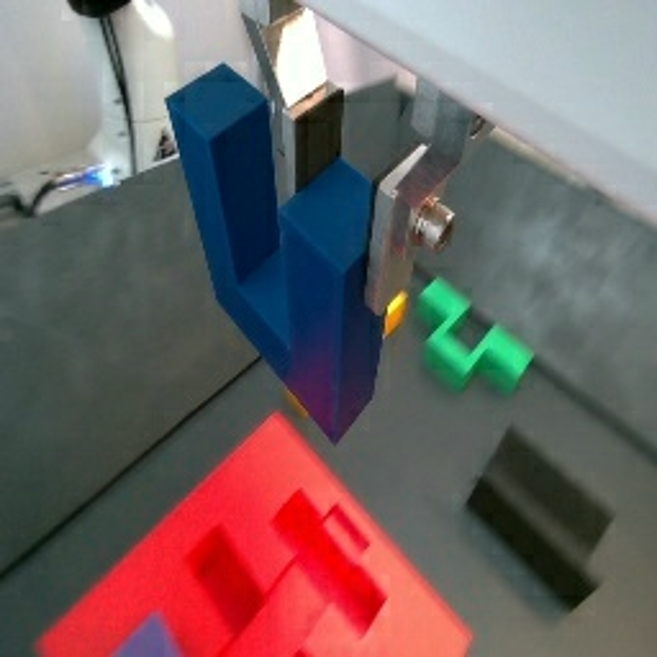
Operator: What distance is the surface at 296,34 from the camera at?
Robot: 12.0 cm
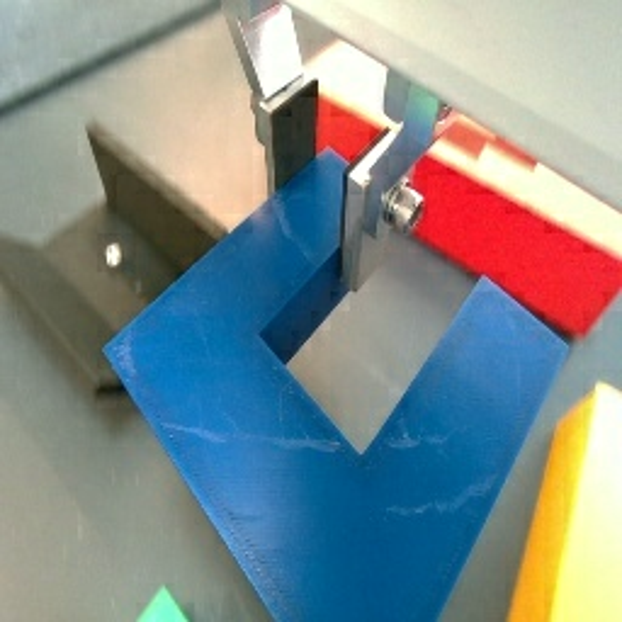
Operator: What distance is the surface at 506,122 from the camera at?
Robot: 6.4 cm
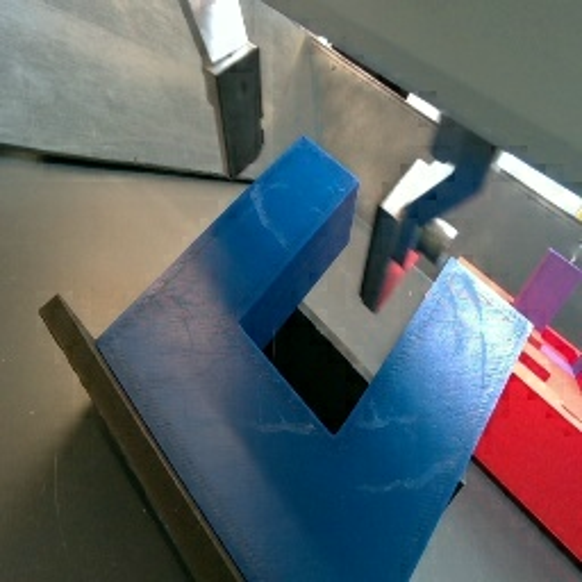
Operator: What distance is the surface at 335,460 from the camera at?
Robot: 13.5 cm
